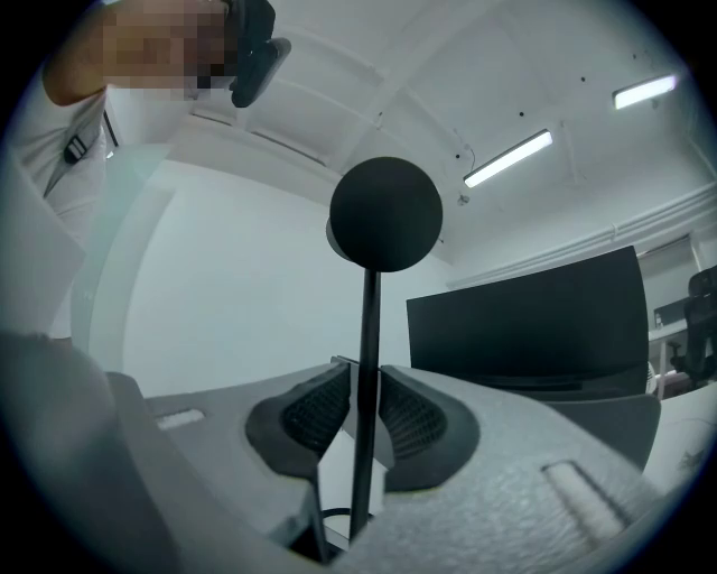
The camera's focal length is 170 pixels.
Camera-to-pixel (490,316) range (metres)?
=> 0.34
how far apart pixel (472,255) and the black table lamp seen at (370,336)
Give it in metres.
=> 3.47
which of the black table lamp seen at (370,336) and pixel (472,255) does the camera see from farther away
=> pixel (472,255)
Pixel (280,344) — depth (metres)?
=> 1.27
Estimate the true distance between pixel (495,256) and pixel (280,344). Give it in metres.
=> 3.32
